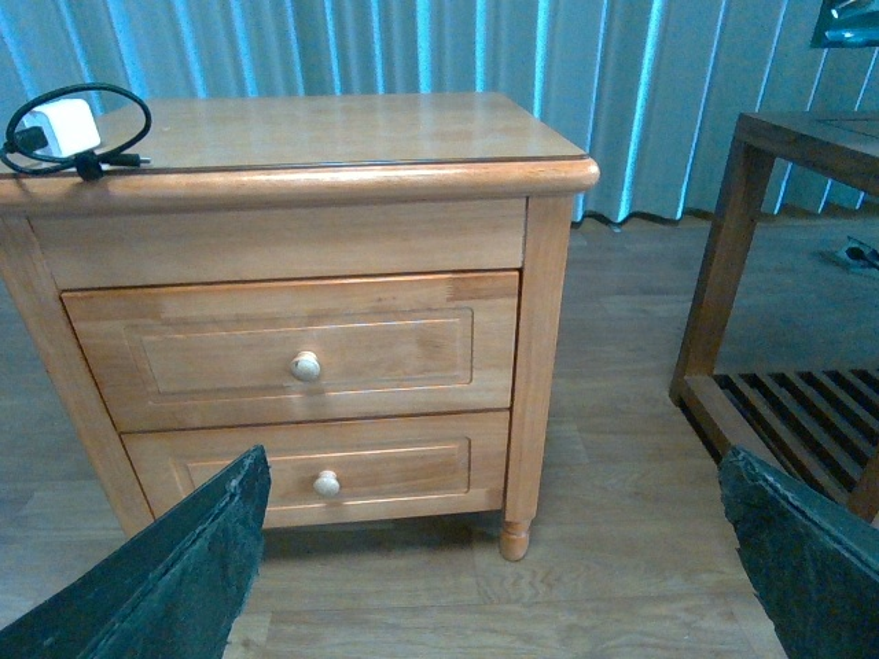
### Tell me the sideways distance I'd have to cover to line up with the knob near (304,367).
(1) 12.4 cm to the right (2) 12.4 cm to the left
(2)

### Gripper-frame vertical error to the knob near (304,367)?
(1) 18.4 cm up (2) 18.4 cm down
(2)

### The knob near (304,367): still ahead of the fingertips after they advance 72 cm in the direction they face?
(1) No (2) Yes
(1)

